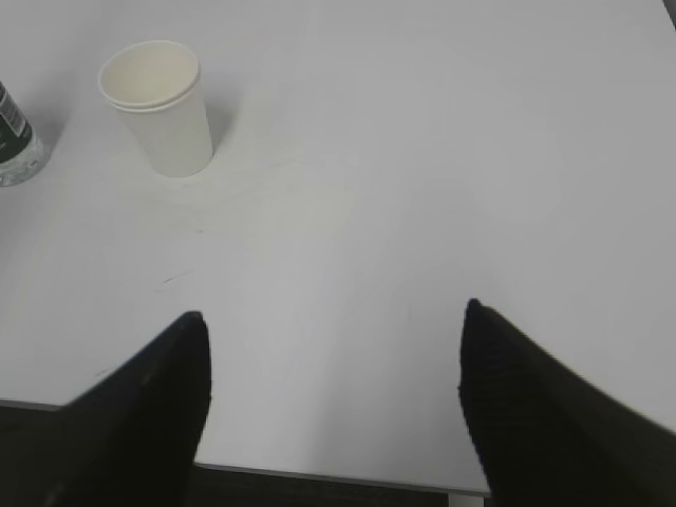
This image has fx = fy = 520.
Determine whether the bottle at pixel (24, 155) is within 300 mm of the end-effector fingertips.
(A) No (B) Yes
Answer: (A)
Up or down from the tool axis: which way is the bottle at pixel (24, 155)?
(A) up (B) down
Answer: (B)
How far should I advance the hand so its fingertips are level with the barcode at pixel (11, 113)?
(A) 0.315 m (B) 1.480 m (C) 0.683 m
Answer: (A)
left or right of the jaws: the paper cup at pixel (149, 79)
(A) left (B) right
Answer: (A)
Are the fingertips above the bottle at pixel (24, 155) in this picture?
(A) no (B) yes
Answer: (A)
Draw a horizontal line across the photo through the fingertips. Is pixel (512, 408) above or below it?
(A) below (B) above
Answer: (A)
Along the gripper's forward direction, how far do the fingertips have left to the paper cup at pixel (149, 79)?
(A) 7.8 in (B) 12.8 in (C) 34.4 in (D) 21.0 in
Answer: (B)
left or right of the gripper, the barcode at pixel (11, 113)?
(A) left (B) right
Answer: (A)
